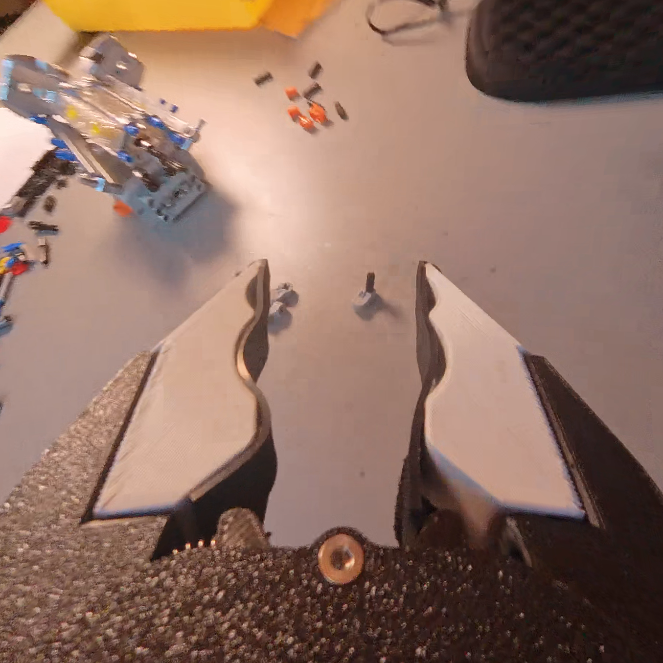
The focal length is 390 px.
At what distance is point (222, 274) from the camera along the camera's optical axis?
25.5 cm

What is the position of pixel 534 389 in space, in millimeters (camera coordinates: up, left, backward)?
(-12, -44, -83)

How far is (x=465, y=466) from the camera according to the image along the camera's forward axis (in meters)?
0.07

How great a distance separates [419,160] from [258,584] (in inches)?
9.95

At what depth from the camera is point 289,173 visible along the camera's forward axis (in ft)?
0.90

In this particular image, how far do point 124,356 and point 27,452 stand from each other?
2.87 inches

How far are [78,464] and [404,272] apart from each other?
0.18 m

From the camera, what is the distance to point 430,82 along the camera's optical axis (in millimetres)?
275

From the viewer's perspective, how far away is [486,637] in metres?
0.05

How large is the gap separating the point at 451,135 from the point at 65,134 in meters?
0.25

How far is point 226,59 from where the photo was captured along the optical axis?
355mm

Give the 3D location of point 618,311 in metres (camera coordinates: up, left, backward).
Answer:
(0.010, -0.136, -0.181)

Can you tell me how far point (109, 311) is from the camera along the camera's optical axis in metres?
0.27

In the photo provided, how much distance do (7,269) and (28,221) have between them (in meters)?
0.05

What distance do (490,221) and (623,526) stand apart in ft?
0.62

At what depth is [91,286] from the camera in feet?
0.92

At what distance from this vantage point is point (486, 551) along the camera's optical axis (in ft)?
0.23

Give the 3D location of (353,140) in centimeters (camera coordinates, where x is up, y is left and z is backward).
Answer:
(13.6, -1.6, -27.2)
